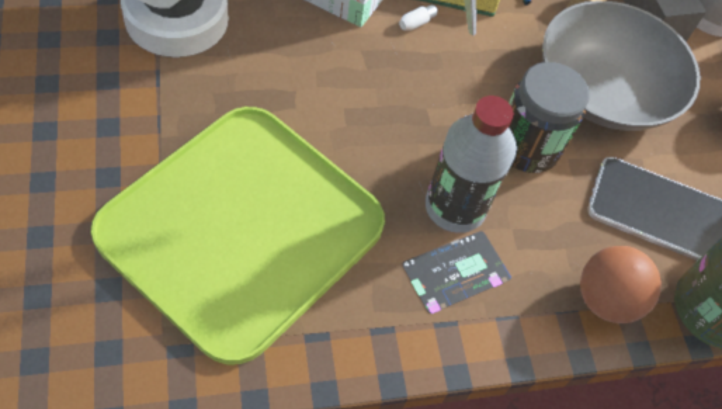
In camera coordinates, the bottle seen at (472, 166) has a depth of 0.645m.
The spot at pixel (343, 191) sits 0.739m from the camera.
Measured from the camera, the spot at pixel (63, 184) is 0.716m away.
